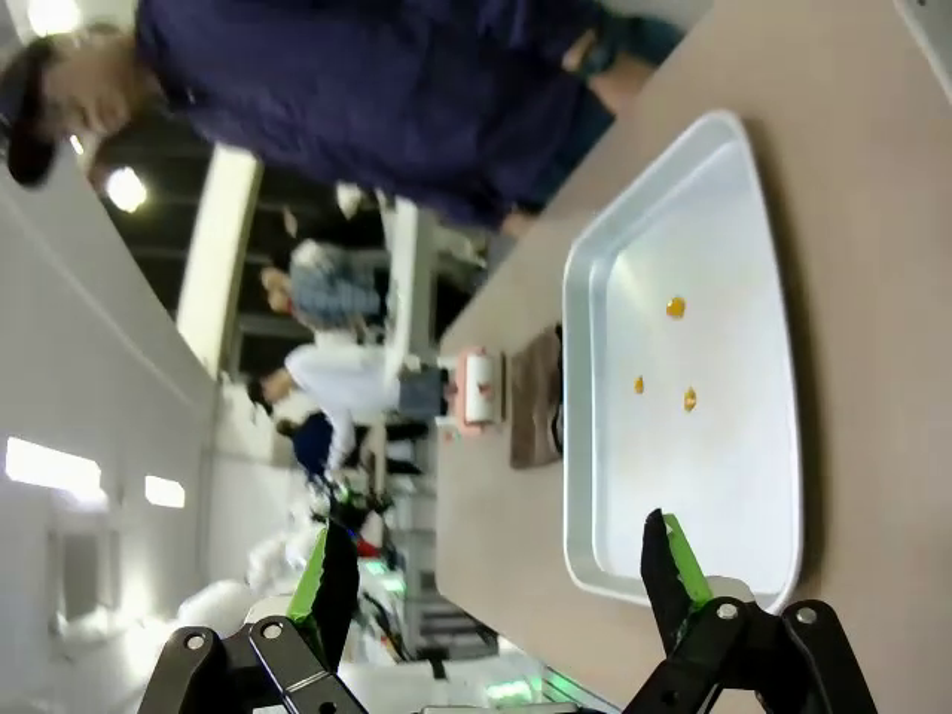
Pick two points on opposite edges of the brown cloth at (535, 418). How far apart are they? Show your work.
Real size ≈ 16.6 cm
Endpoints: (535, 336), (535, 466)
Size in pixels = 466 - 336 = 130 px
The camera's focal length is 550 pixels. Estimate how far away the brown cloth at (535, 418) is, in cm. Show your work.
Distance from the camera = focal length · real size / size in pixels = 550 · 16.6 / 130 = 70.2 cm
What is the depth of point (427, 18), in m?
0.54
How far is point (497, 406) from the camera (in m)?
0.83
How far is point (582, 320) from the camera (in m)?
0.57
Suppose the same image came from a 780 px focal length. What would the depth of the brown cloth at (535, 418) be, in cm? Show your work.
Distance from the camera = focal length · real size / size in pixels = 780 · 16.6 / 130 = 99.6 cm
